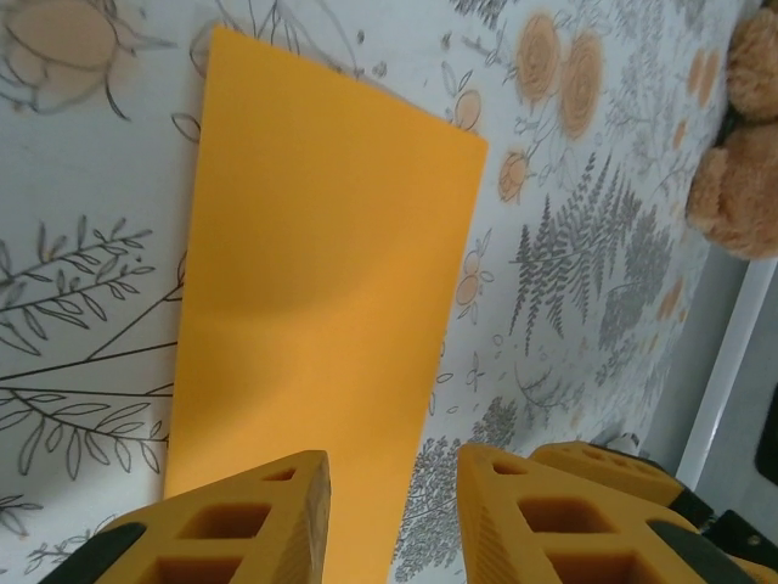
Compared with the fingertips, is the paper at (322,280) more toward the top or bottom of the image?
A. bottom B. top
B

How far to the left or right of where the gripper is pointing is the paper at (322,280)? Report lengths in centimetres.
Left: 1.7 centimetres

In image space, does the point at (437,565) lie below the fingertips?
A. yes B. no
A

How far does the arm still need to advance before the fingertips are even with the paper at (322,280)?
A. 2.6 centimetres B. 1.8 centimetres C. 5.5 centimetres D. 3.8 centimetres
D

